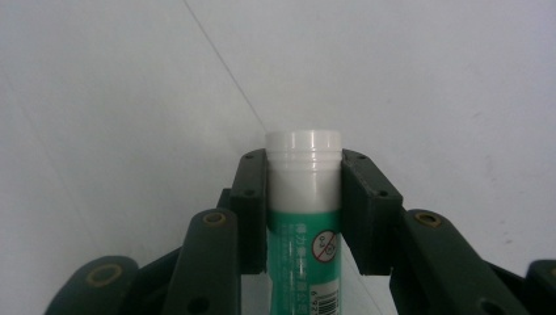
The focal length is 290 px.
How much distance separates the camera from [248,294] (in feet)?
0.387

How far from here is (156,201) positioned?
13.0cm

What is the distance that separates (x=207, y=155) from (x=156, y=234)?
0.042 metres

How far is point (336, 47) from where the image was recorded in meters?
0.142

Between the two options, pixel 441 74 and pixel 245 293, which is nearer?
pixel 245 293

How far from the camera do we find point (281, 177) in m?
0.089

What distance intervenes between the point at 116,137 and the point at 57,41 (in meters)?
0.056

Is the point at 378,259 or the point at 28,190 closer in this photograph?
the point at 378,259

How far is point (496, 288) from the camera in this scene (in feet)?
0.163

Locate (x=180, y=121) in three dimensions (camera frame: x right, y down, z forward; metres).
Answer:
(-0.046, -0.017, 0.134)

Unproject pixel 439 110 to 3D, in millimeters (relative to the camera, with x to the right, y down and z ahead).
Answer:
(81, -23, 141)

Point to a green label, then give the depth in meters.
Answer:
(304, 223), 0.086 meters

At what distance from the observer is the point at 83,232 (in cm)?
12.7

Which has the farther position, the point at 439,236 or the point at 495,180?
the point at 495,180

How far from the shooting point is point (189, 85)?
0.137m

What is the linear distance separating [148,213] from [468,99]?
164 mm

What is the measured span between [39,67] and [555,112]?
0.254 m

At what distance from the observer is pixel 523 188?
138 millimetres
